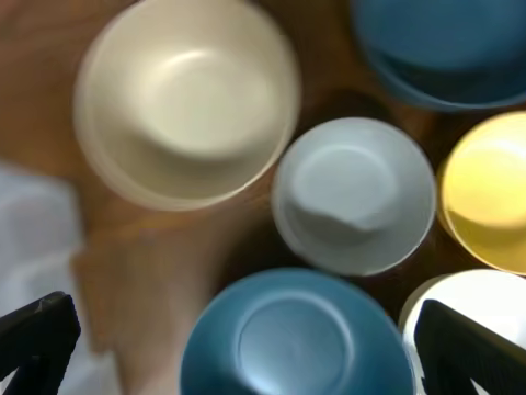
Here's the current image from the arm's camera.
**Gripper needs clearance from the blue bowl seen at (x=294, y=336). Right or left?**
left

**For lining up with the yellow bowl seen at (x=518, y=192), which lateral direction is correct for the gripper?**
right

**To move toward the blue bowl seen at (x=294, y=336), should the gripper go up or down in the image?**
down

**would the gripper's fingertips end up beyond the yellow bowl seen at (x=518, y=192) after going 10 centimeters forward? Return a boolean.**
false

